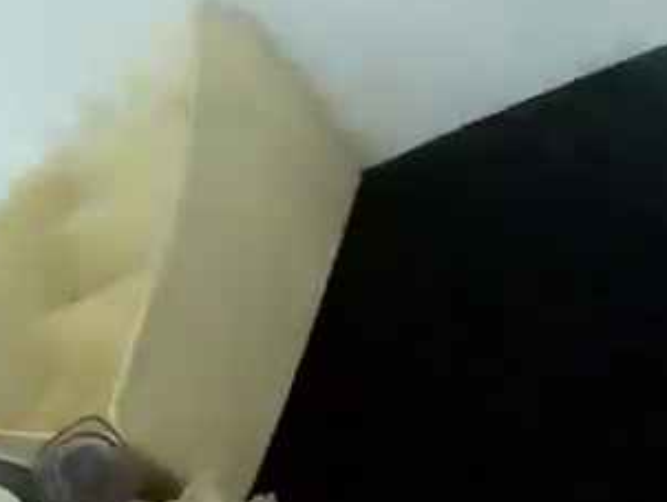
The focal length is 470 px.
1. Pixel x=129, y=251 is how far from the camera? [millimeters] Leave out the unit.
263
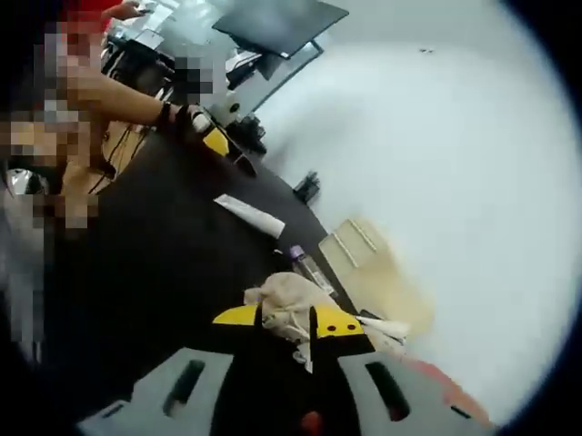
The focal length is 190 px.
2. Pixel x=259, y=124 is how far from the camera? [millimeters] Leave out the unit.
1932
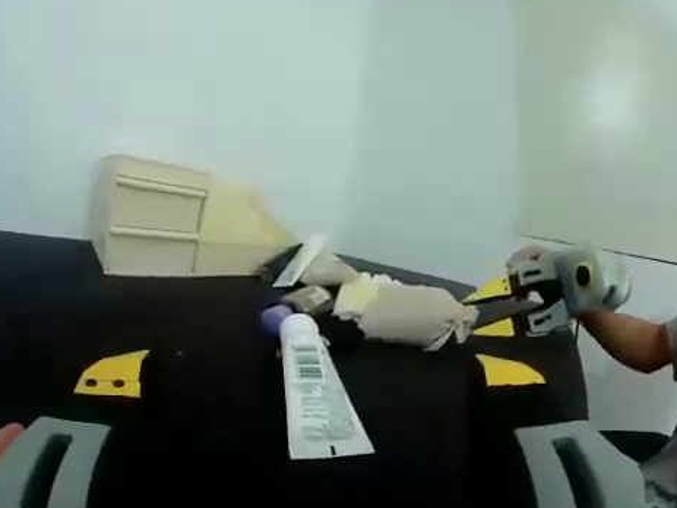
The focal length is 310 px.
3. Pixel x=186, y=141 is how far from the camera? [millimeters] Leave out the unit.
546
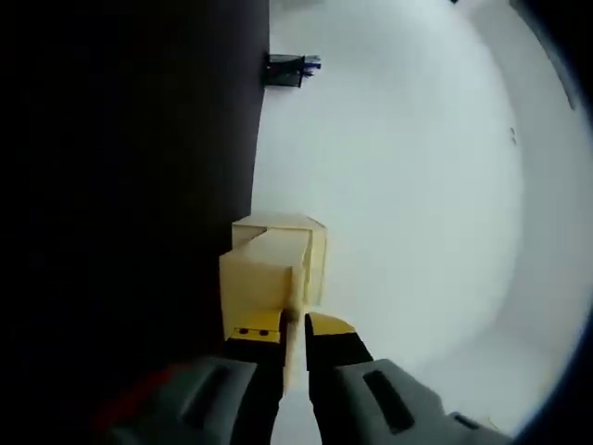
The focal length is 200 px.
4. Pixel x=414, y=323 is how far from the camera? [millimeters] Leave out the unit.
451
